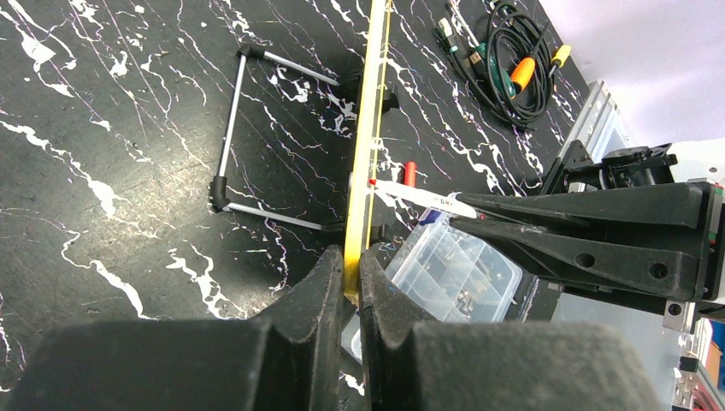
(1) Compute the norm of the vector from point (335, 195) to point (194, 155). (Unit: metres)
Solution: 0.132 m
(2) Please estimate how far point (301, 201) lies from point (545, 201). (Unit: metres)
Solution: 0.204 m
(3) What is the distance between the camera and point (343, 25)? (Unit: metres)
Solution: 0.402 m
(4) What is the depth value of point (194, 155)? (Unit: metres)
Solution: 0.297 m
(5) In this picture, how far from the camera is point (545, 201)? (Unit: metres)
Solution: 0.221 m
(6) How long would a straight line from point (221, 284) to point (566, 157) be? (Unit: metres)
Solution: 0.562 m
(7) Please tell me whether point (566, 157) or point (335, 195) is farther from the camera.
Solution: point (566, 157)
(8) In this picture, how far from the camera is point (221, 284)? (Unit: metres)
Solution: 0.293 m
